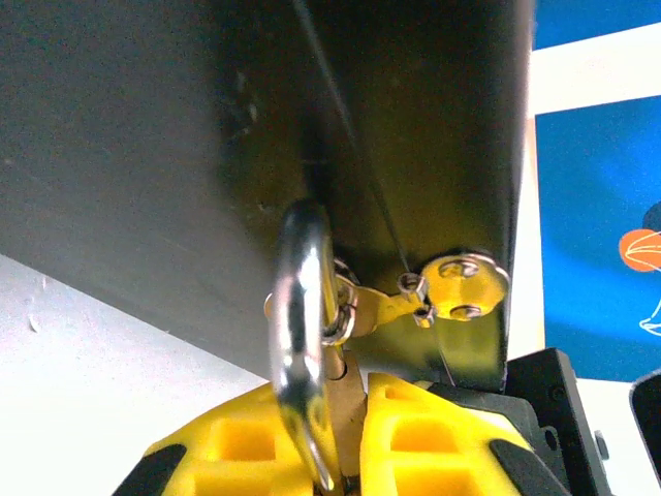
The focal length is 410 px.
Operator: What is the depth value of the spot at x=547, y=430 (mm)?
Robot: ~134 millimeters
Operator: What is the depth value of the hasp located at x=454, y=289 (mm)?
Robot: ~74 millimeters
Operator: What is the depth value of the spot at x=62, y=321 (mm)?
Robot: ~109 millimeters
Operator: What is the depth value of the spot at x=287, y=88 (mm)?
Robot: ~42 millimeters
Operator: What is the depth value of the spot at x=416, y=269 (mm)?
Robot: ~71 millimeters
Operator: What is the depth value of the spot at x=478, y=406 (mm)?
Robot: ~122 millimeters
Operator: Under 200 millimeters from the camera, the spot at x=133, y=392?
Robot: Yes
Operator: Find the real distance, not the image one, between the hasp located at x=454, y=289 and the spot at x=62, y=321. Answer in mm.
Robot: ~102 millimeters
